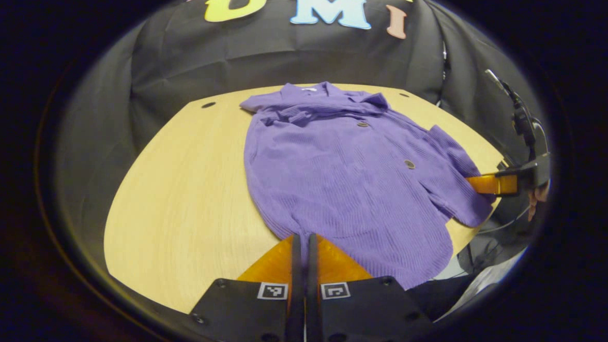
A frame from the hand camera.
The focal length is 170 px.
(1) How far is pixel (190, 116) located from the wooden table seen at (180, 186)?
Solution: 42.8 centimeters
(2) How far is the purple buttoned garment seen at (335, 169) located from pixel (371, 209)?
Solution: 9.1 centimeters
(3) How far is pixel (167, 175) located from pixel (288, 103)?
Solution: 33.1 centimeters
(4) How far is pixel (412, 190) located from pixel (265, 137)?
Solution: 29.0 centimeters
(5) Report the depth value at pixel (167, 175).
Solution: 24.5 centimeters
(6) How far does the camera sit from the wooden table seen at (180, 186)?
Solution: 22.7 centimeters
